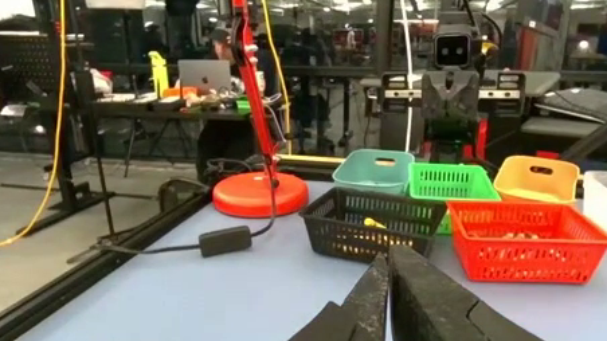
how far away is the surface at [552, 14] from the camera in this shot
About 113.2 centimetres
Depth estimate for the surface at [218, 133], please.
About 268.5 centimetres
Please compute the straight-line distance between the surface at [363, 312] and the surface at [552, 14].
About 132.6 centimetres
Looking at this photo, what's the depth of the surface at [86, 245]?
About 238.2 centimetres
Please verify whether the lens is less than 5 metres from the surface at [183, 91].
Yep
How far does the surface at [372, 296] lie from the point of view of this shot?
About 7.5 centimetres
